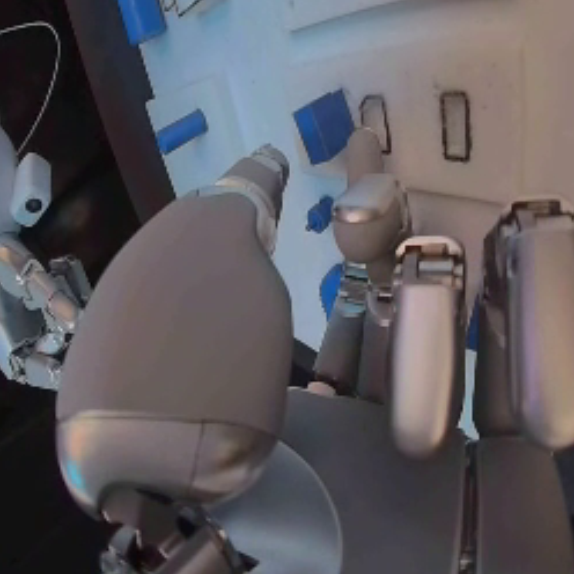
| point 33,167 distance to camera (m) | 0.241 |
| point 304,318 distance to camera (m) | 0.282 |
| point 538,31 distance to camera (m) | 0.067 |
| point 468,214 distance to camera (m) | 0.123 |
